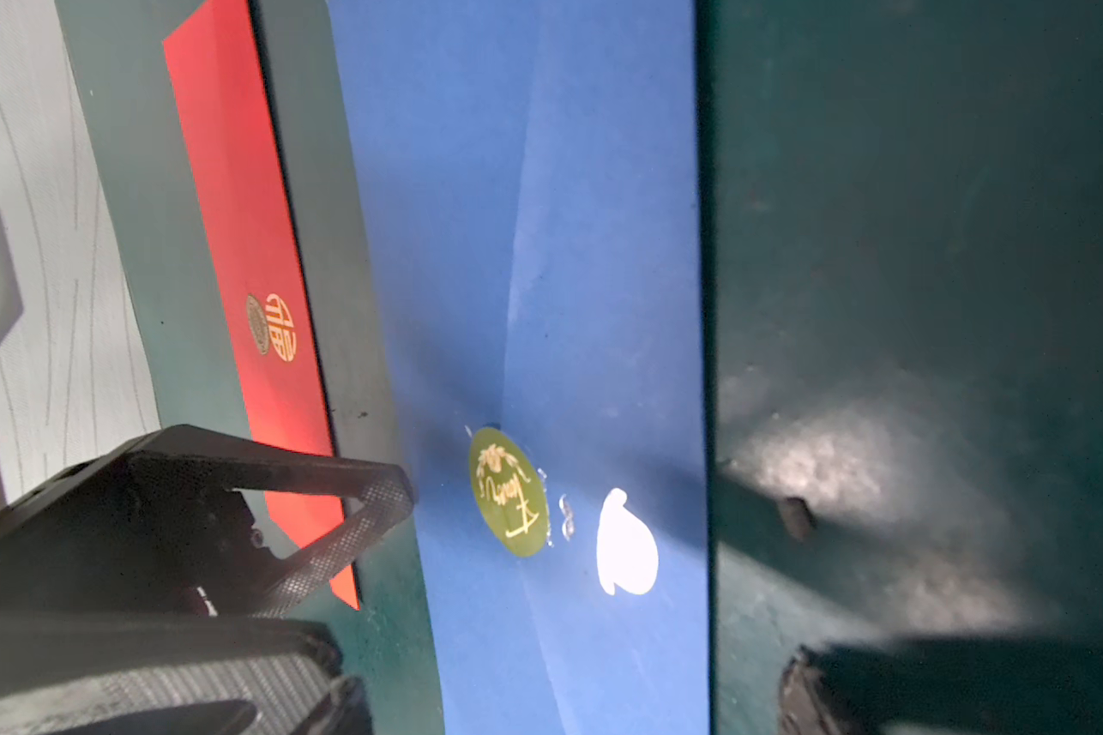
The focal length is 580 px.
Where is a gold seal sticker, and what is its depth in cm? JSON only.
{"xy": [507, 485], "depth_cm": 14.2}
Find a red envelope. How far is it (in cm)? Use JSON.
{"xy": [215, 70], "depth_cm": 21.8}
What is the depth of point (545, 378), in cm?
12.2
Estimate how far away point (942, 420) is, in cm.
7.1
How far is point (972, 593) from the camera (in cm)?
7.3
